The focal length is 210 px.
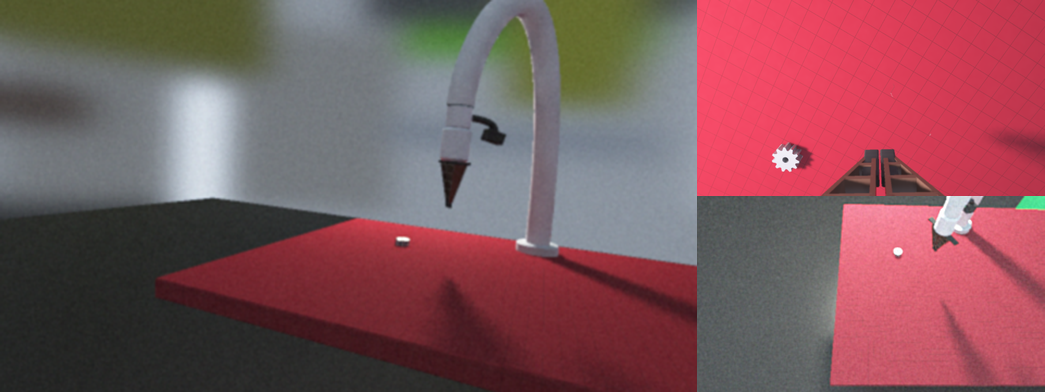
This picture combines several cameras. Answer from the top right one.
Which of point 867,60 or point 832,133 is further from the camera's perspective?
point 832,133

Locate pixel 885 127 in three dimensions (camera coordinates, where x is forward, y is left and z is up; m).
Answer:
(0.249, -0.017, -0.034)

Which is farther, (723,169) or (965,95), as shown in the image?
(723,169)

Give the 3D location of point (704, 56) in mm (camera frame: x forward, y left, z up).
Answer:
(231, 182, 45)

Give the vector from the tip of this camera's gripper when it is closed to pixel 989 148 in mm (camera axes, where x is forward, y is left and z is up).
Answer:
(110, -136, -22)

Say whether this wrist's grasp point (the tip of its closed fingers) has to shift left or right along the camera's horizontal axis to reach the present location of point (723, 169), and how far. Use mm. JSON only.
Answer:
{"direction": "left", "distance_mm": 193}

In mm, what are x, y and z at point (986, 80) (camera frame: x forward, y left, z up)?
(232, -127, 19)

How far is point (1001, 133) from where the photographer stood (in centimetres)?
24.8

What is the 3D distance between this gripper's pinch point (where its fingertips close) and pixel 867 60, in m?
0.116

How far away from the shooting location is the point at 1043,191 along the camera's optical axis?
26.7 centimetres

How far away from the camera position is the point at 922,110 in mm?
243

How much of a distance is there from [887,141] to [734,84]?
18.7cm

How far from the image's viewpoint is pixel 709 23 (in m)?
0.222

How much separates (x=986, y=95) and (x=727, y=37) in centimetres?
28.9

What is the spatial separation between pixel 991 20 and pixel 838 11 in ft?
0.517

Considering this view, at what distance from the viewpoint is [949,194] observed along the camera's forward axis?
0.888 ft

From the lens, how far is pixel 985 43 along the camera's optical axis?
0.729 ft

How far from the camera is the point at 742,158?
0.863 ft

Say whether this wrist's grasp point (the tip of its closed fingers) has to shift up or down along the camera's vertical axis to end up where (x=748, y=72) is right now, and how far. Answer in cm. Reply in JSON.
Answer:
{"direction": "up", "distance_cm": 6.6}

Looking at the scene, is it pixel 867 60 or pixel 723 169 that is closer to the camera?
pixel 867 60

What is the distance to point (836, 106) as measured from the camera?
0.243 metres

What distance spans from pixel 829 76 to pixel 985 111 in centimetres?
18.1

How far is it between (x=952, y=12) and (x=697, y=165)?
35.0cm

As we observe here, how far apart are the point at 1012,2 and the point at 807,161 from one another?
0.285 m

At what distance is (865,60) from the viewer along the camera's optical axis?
0.751 feet
